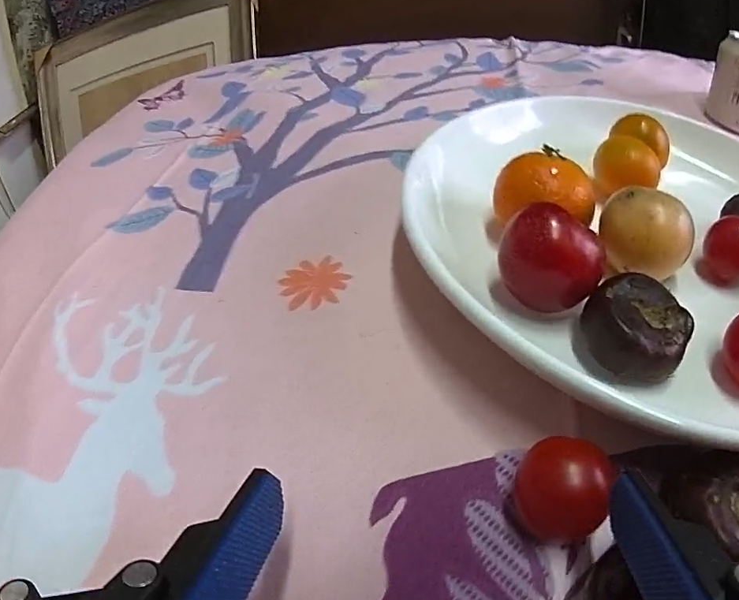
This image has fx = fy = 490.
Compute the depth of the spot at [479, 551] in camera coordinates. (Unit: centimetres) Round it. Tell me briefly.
Somewhere near 12 centimetres.

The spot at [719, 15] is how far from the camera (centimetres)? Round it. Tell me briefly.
Roughly 170 centimetres.

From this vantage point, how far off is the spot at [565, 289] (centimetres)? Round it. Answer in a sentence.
Its depth is about 16 centimetres.

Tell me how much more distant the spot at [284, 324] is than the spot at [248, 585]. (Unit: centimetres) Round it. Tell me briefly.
Roughly 11 centimetres.

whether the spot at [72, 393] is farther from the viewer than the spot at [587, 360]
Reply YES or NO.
YES

